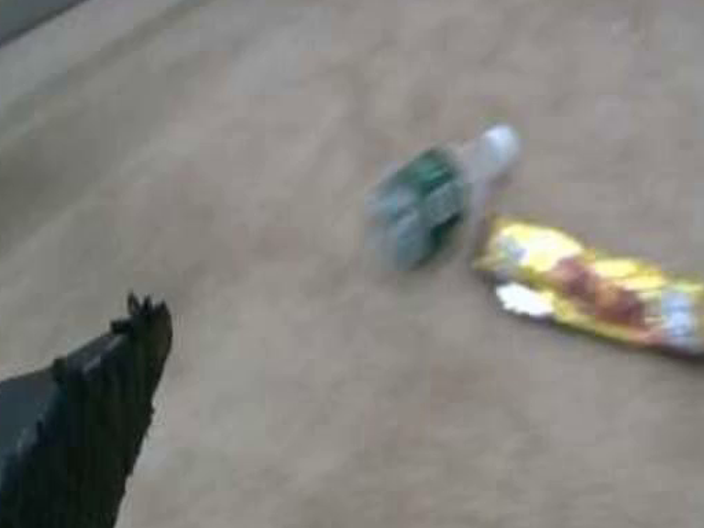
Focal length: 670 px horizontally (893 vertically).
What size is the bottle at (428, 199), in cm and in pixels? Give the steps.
True span ~ 17.3 cm
Edge pixels: (377, 249), (506, 125)
Span in pixels = sqrt((506 - 377)**2 + (249 - 125)**2) = 179 px
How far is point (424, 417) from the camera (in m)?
0.497
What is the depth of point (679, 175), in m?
0.668
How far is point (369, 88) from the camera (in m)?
0.792
